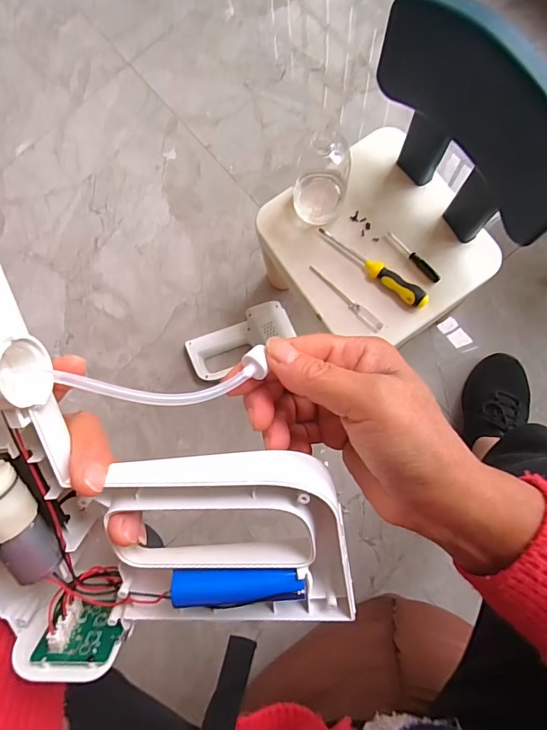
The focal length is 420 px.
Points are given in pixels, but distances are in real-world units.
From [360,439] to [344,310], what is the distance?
0.36 m

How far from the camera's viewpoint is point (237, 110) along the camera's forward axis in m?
0.84

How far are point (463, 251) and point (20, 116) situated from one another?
0.93 m

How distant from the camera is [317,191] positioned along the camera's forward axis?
535mm

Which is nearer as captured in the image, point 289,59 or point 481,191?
point 481,191

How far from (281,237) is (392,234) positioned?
14.2cm

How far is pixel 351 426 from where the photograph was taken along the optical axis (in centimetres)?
18.9

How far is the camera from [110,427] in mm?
788

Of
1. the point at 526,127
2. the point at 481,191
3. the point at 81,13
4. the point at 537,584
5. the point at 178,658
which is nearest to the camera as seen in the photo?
the point at 537,584

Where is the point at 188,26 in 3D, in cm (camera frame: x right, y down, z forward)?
(-17.9, -70.8, 88.1)

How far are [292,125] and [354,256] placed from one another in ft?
1.44

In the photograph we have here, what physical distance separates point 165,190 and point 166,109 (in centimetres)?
17.5

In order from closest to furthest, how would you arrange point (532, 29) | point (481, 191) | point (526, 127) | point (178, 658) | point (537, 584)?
point (537, 584)
point (526, 127)
point (481, 191)
point (178, 658)
point (532, 29)

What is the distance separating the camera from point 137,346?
79.5 cm

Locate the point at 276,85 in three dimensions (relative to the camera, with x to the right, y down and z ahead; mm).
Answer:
(6, -558, 841)

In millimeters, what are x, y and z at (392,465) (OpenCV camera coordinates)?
(52, 44, 184)

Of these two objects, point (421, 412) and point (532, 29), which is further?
point (532, 29)

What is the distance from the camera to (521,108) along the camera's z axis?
1.165ft

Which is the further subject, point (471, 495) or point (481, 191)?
point (481, 191)

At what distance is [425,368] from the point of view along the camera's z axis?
0.74 m

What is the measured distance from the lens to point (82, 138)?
866 mm

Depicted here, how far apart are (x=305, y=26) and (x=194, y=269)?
541 millimetres

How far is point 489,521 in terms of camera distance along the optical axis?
0.18m
